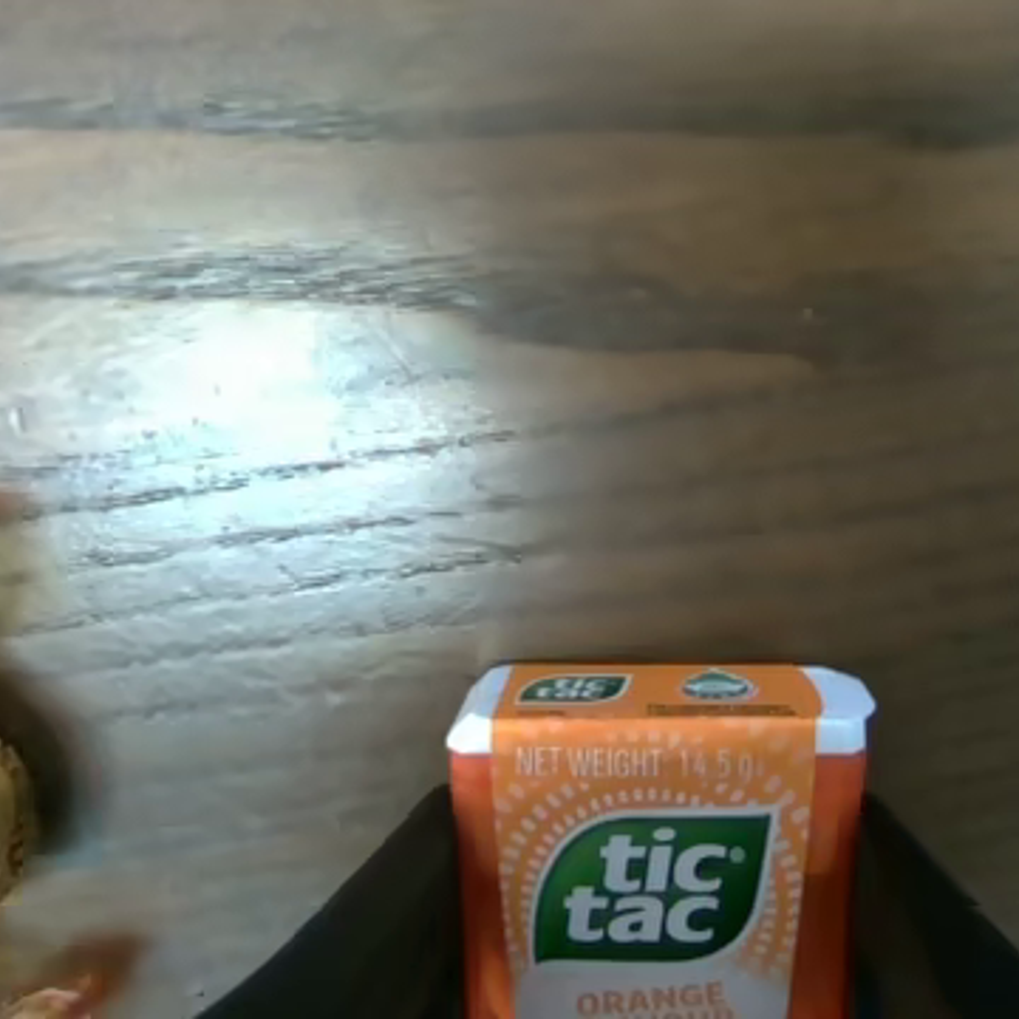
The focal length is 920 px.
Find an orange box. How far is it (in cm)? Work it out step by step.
Position in the image: (660, 779)
Edge pixels: (462, 842), (853, 842)
Apparent size = 853 - 462 = 391 px
Physical size ≈ 3.5 cm
Depth = focal length · physical size / apparent size = 920 · 3.5 / 391 = 8.2 cm
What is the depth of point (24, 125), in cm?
8.2
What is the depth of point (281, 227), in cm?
8.5
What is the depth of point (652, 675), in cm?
9.0
